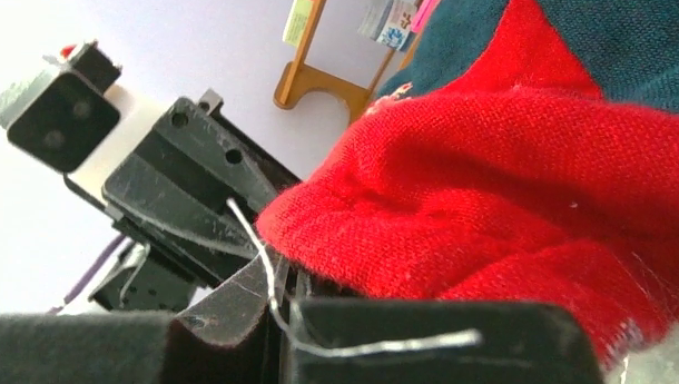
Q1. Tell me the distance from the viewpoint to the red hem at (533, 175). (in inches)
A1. 3.8

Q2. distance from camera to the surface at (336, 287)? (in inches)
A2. 3.6

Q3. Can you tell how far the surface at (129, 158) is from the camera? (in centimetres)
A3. 21.9

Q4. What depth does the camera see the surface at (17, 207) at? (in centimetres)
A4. 79.9

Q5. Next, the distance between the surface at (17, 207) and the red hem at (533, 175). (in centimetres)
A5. 91.6

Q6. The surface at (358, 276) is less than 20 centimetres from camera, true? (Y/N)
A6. Y.

